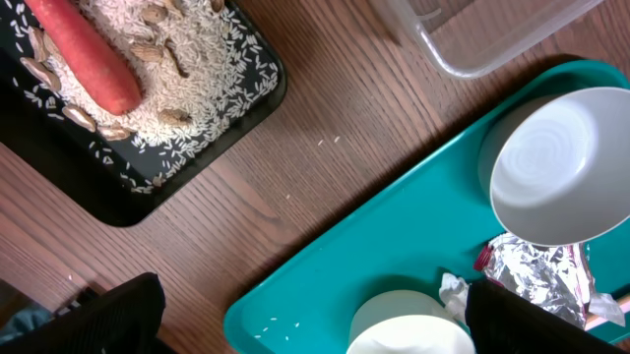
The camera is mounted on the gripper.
Turning the photo 90 degrees so its right edge becomes the bottom, would the carrot be above or below the gripper?
above

Which direction, right or left, would a camera pan that heads away from the carrot?
right

